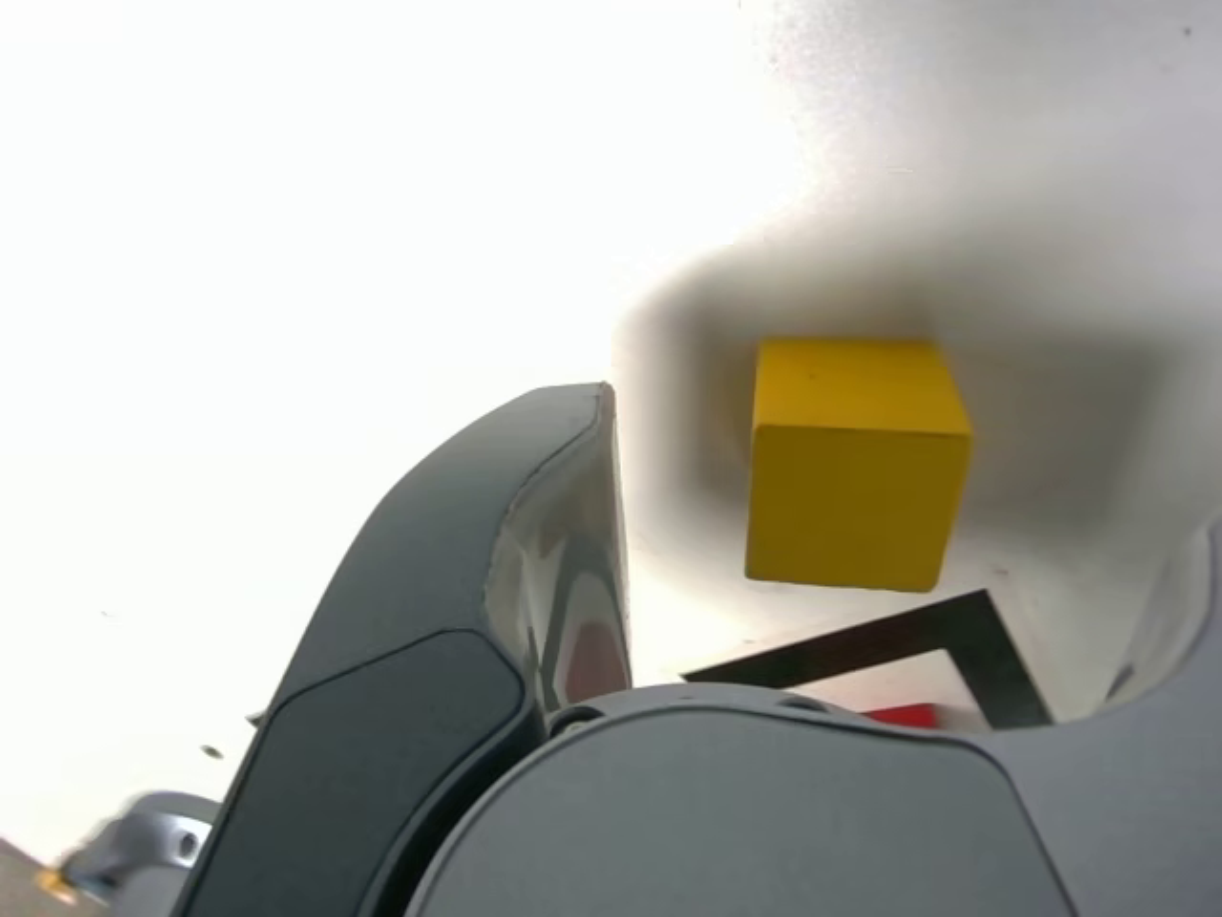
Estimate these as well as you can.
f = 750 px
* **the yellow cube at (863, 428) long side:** 5cm
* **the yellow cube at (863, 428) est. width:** 4cm
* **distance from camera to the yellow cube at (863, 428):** 14cm
